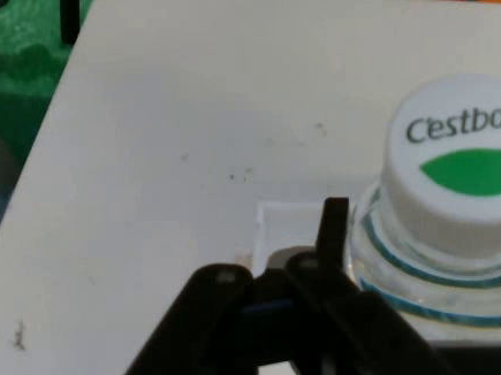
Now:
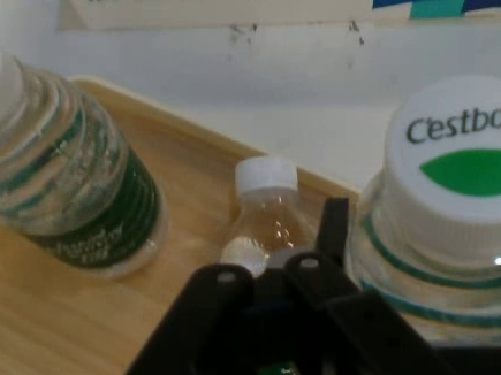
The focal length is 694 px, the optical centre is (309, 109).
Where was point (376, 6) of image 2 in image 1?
out of view
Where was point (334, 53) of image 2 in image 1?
out of view
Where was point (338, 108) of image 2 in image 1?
out of view
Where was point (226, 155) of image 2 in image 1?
out of view
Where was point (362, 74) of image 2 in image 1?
out of view
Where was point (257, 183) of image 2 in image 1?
out of view
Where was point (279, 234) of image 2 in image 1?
out of view
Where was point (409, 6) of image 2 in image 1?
out of view
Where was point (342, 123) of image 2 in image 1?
out of view
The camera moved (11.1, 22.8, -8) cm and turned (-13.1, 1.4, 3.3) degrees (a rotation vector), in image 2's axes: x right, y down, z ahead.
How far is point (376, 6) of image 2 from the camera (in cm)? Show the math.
Match in image 1: out of view, so can't triangulate
Depth ≈ 42.2 cm
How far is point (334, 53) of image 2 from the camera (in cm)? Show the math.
Match in image 1: out of view, so can't triangulate
Depth ≈ 43.0 cm
